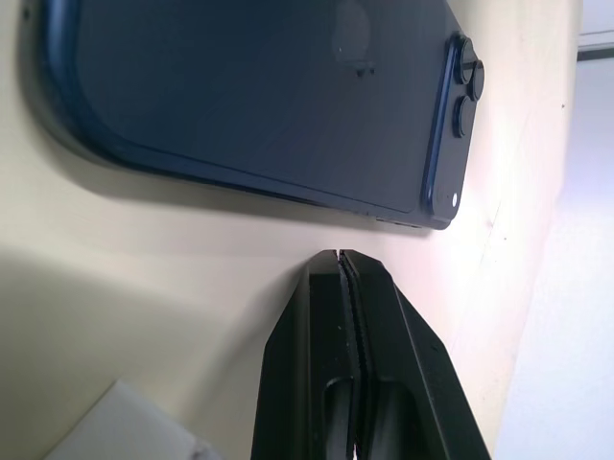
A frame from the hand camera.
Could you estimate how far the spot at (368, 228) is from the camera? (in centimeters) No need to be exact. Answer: About 12 centimeters.
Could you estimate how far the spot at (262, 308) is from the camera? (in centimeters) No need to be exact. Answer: About 9 centimeters.
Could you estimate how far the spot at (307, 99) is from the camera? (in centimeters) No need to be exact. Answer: About 8 centimeters.
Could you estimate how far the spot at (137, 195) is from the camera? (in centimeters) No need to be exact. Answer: About 6 centimeters.
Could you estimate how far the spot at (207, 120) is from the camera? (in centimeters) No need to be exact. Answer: About 6 centimeters.
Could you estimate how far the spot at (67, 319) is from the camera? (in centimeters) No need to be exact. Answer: About 6 centimeters.
